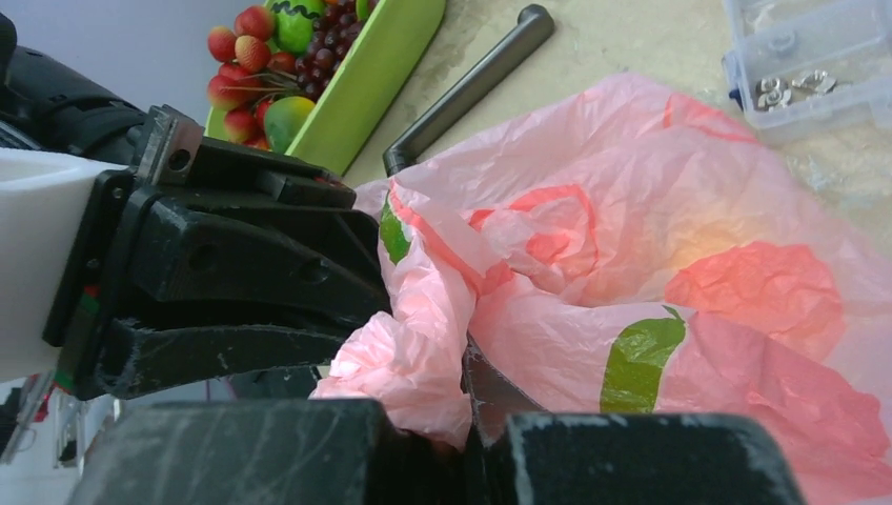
Measured from the camera, the metal handle at (473, 79) is 15.3 in away.
The horizontal offset in the image from the tool tip to the metal handle at (473, 79) is 0.8 in right.
